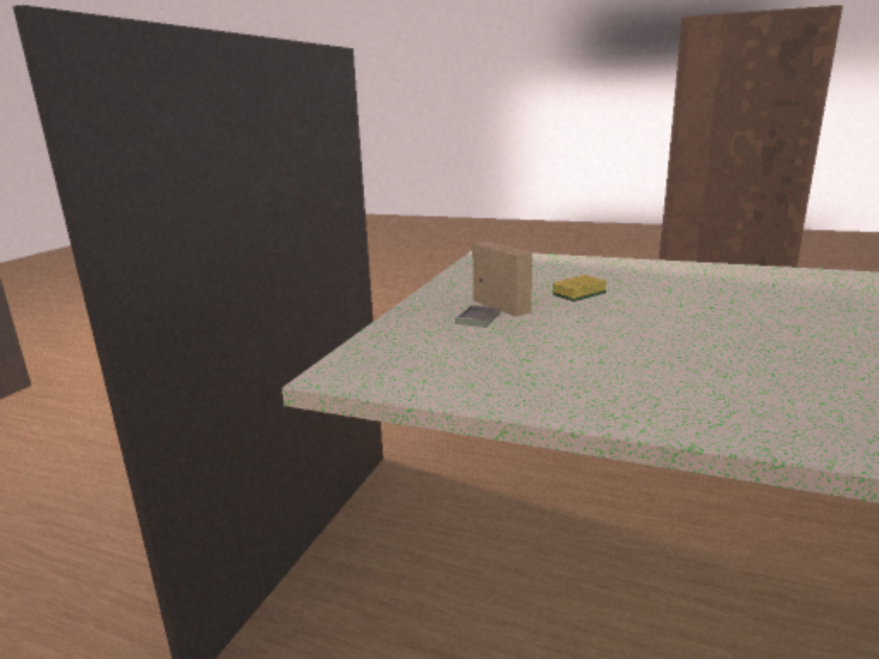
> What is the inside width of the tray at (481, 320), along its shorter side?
50 mm.
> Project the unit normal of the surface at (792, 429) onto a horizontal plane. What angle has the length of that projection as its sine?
0°.
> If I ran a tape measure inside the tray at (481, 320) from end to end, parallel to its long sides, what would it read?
65 mm.
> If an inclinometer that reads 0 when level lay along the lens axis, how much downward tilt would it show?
20°.
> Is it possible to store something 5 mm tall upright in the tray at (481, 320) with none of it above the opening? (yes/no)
Yes.
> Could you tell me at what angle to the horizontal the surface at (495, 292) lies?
90°.
